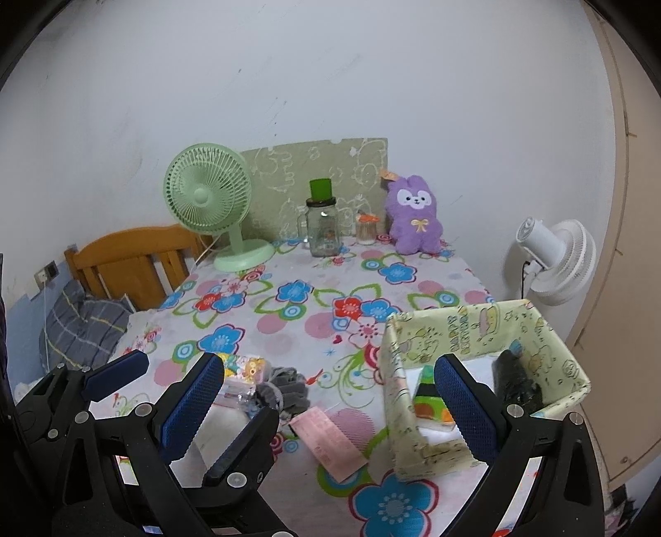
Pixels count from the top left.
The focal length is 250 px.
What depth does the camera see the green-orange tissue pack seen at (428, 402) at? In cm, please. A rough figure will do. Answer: 23
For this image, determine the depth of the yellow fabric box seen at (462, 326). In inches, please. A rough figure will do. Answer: 10
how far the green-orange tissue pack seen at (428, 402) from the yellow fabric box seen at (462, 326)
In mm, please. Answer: 96
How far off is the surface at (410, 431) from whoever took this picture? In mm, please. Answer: 150
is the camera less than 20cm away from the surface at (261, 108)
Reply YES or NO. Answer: NO.
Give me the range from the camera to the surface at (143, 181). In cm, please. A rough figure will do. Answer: 66
